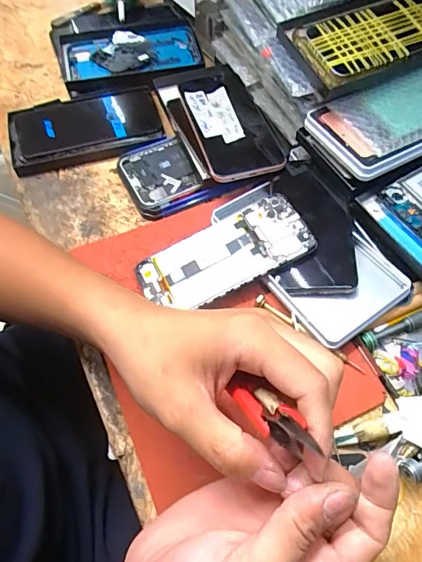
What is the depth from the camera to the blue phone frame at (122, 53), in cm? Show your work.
Edge pixels: (61, 61), (197, 43)
Actual size across the line of sight: about 17.7 cm
Size in the image = sqrt((197 - 61)^2 + (61 - 43)^2) = 137 px
Focal length: about 430 px
Depth = focal length * actual size / size in the image = 430 * 17.7 / 137 = 55.6 cm
